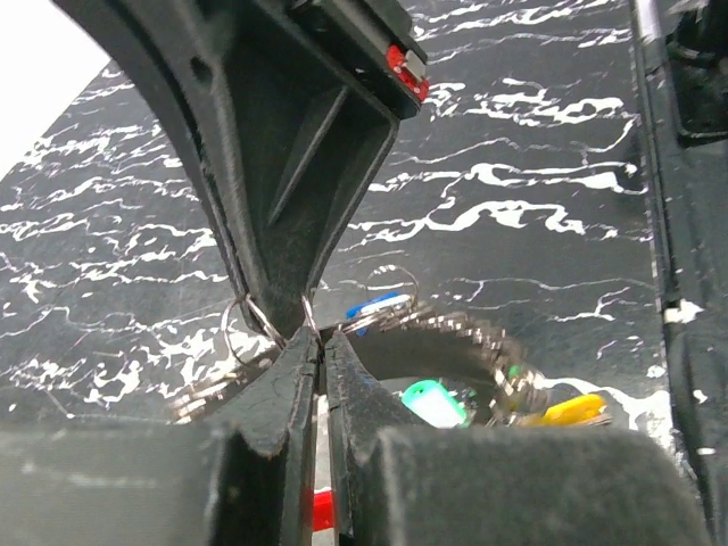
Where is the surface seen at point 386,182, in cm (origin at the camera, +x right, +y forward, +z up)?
(1.6, 38.2, 7.0)

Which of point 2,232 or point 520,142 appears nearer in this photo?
point 520,142

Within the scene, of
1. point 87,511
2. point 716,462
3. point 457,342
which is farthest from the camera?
point 457,342

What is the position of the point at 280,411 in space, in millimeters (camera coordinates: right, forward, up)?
(-14, 81, -23)

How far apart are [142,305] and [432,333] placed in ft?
0.756

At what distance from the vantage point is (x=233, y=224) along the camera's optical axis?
14.1cm

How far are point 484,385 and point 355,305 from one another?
0.096m

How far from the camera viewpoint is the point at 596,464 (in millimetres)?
32

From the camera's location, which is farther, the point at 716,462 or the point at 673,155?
the point at 673,155

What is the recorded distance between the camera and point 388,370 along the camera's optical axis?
0.278 meters

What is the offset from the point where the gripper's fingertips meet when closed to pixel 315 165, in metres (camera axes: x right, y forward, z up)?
(-0.003, 0.006, 0.053)

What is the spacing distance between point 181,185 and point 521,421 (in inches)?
14.49

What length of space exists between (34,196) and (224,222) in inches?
20.60

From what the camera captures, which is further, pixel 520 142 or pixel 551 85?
pixel 551 85

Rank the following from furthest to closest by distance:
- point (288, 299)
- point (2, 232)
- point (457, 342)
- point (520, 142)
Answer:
point (2, 232) → point (520, 142) → point (457, 342) → point (288, 299)

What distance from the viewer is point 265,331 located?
0.153m

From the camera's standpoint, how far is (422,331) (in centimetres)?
28.1

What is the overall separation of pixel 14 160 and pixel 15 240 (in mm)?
198

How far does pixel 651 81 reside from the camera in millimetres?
373

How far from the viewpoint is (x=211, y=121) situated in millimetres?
131

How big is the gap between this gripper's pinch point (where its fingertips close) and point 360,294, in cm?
17.2

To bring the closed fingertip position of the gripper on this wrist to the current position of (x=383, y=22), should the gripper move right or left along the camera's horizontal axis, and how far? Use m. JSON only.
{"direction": "right", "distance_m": 0.018}

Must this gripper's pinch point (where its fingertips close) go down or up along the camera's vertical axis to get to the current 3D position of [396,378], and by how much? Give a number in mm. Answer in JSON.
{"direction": "down", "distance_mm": 39}

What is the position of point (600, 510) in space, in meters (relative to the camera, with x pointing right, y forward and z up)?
(0.014, 0.031, -0.014)

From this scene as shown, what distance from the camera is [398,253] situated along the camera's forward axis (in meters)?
0.334

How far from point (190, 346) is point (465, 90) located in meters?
0.309

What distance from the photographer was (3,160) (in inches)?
23.97
